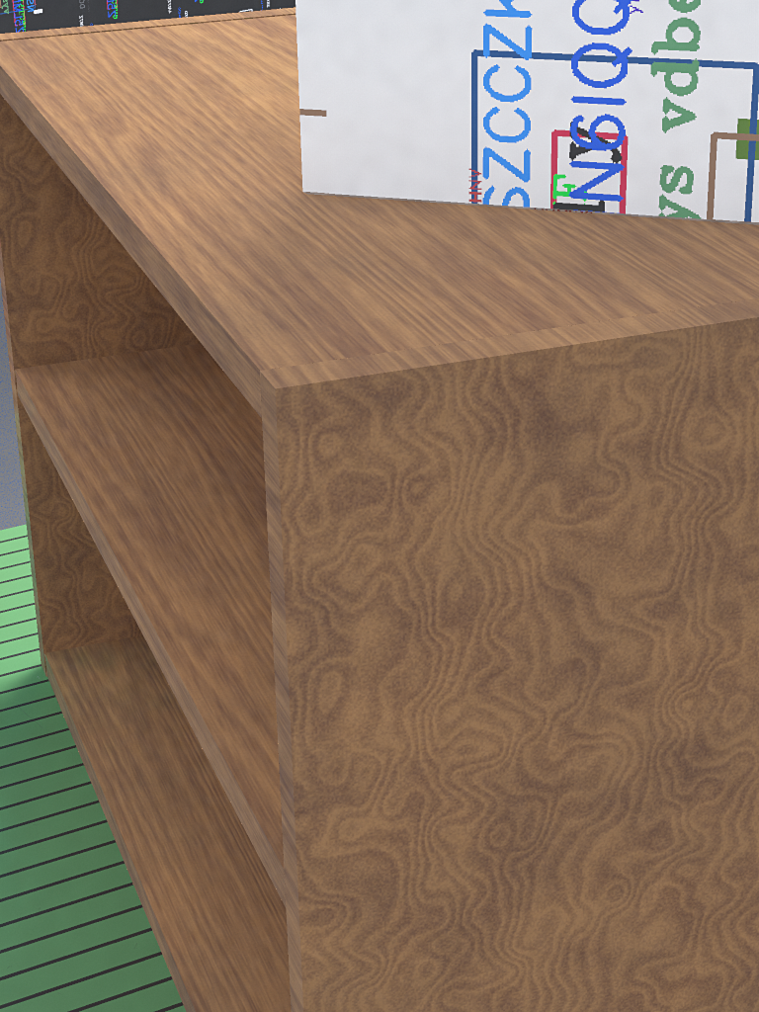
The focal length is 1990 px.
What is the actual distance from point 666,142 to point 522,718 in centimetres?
16.0

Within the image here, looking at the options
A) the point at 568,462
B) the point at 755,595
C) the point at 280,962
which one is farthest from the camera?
the point at 280,962

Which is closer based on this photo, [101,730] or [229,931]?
[229,931]

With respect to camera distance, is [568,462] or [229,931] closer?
[568,462]

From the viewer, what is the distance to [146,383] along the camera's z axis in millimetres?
803

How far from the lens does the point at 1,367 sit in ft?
10.995

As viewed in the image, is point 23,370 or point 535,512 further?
point 23,370

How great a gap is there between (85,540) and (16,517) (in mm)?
1984

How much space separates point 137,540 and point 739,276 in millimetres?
257

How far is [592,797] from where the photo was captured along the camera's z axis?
1.659ft

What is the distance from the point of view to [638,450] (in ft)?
1.537

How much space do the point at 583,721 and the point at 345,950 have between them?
83 mm

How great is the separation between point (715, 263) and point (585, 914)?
0.172 meters

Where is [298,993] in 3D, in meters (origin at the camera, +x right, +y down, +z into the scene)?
(-0.020, 0.123, 0.503)

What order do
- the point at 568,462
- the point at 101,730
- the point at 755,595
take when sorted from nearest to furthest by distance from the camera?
the point at 568,462
the point at 755,595
the point at 101,730

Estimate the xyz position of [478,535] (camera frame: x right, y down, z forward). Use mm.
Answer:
(23, 7, 463)

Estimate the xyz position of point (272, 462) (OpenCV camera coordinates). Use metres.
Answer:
(-0.024, -0.010, 0.443)

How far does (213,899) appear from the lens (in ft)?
2.334

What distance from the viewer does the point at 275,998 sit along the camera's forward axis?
2.169 feet

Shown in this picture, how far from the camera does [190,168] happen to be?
595 mm

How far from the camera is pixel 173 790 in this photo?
2.548 ft

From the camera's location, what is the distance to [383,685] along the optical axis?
470 mm

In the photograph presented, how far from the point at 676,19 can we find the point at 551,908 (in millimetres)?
233
